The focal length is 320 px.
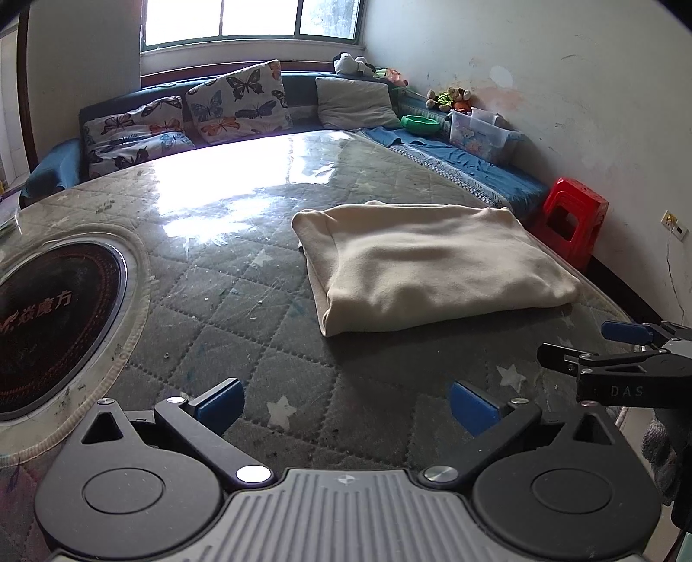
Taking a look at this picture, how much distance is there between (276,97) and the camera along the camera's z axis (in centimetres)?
165.8

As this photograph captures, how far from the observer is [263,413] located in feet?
0.593

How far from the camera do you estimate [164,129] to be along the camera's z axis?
1367mm

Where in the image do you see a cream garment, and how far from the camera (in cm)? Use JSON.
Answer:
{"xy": [432, 263], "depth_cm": 27.3}

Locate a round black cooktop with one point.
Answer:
(47, 319)

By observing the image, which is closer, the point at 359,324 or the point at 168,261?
the point at 359,324

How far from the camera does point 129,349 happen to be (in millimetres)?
194

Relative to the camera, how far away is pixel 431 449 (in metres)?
0.178

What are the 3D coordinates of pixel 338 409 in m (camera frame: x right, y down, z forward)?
(-0.006, 0.064, 0.190)

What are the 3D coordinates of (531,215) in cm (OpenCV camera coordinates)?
(99.5, -49.0, 149.0)

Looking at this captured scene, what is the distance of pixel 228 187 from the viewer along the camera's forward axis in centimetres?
37.4

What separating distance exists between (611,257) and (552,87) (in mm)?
1116

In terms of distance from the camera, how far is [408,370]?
0.220 metres

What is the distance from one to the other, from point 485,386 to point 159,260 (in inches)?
11.81

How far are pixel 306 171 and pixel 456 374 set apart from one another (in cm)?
35.2

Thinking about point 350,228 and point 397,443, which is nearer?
point 397,443

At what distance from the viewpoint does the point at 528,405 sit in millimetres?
86

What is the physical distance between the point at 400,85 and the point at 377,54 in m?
0.620

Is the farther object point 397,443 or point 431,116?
point 431,116
